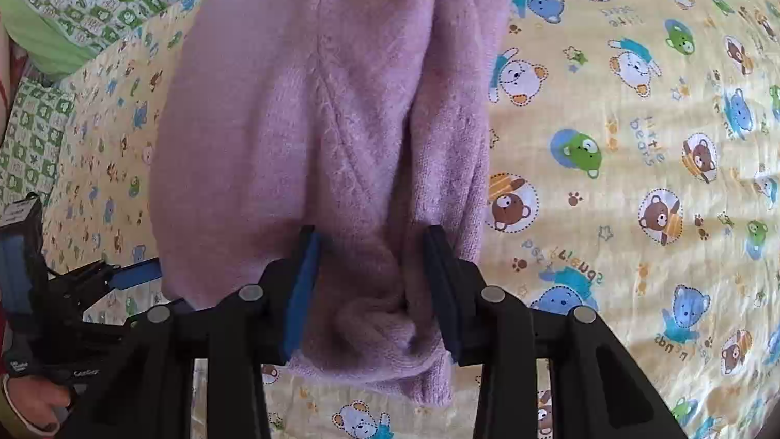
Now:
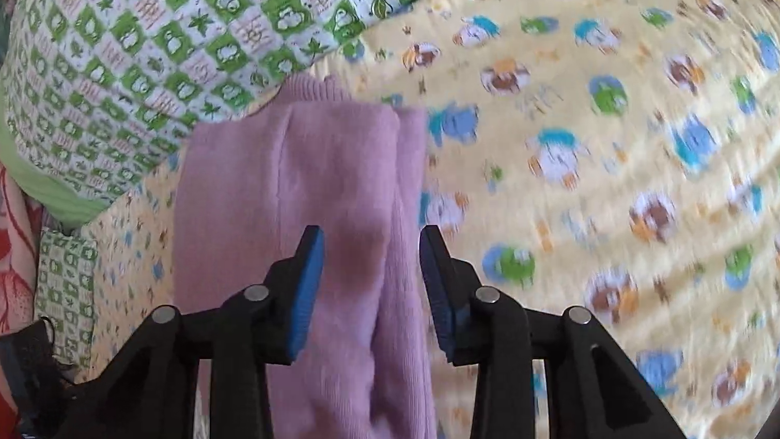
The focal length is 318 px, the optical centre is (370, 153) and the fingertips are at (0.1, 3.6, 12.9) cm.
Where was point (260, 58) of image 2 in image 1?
out of view
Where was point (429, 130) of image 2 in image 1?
[513, 1]
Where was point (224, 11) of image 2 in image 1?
out of view
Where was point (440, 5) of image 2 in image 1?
out of view
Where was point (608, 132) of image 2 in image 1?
[677, 66]
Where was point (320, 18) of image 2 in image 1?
out of view
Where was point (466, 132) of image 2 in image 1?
[551, 15]
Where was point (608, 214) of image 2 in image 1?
[668, 135]
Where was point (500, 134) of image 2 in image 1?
[584, 27]
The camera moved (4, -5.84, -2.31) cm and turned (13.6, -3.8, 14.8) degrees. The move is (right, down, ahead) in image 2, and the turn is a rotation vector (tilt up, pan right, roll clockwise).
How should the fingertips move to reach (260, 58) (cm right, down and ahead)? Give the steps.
Same point in image 1: out of view, so can't triangulate
Depth by eye ≈ 29.6 cm
Right of the camera ≈ -11.1 cm
Down from the camera ≈ -9.5 cm
Offset = (right, down, depth) - fingertips = (-11.1, -9.5, 29.6) - (0.1, 3.6, 12.9) = (-11.2, -13.1, 16.7) cm
Between the fingers? no
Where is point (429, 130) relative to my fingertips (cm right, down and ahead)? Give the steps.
Same point in image 1: (513, 1)
Lens distortion: too large to triangulate
Depth by eye ≈ 20.4 cm
Right of the camera = (x - centre x) · depth / focal length = (429 - 370) · 20.4 / 318 = 3.8 cm
Down from the camera = (y - centre y) · depth / focal length = (130 - 153) · 20.4 / 318 = -1.5 cm
Offset = (right, down, depth) - fingertips = (3.8, -1.5, 20.4) - (0.1, 3.6, 12.9) = (3.7, -5.1, 7.5) cm
Between the fingers? no
